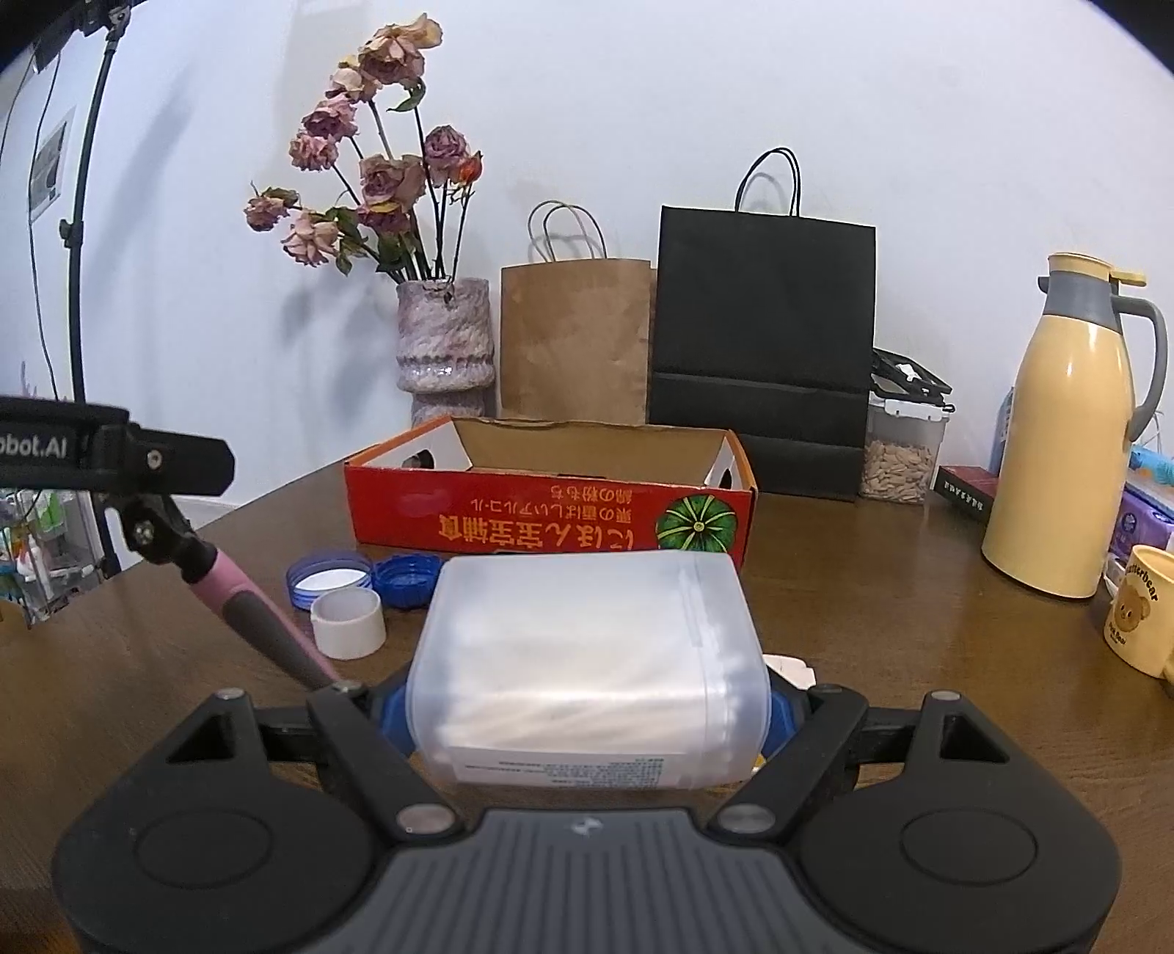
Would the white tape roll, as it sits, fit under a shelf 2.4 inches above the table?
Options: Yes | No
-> Yes
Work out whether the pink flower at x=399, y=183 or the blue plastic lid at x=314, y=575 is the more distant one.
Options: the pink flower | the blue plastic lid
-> the pink flower
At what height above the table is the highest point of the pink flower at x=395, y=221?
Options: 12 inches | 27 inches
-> 12 inches
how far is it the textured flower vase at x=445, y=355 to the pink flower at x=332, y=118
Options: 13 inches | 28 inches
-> 13 inches
